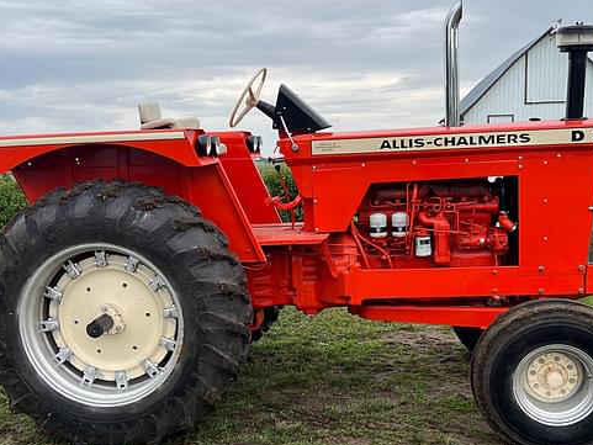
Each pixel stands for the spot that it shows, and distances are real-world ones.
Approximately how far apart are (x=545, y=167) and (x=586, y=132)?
10.4 inches

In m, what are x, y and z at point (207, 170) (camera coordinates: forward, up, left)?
(3.84, 0.28, 0.48)

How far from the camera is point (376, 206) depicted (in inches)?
158

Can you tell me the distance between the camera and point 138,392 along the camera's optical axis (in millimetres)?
3603

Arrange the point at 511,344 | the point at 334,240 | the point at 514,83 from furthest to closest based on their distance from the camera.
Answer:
the point at 514,83 > the point at 334,240 > the point at 511,344

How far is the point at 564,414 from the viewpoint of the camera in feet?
11.2

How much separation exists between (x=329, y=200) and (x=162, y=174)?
0.94 meters

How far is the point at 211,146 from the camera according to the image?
377cm

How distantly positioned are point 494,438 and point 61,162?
2.78 m

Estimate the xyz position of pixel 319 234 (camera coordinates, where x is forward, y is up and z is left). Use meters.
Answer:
(3.91, -0.07, -0.13)

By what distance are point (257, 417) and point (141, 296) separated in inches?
37.7

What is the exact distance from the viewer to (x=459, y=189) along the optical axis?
3.96 meters

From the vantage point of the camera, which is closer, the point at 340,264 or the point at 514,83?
the point at 340,264

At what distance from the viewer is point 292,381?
4.59m

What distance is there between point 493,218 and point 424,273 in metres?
0.53

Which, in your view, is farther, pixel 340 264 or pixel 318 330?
pixel 318 330

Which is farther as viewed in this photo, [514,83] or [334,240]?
[514,83]

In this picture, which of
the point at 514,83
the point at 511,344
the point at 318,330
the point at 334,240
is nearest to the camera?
the point at 511,344

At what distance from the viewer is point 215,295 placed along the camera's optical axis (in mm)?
3445

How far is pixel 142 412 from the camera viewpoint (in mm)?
3512

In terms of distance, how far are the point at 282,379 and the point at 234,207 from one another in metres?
1.39

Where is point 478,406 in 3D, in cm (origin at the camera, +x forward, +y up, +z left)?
(343, -91, -90)

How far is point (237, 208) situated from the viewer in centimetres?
383
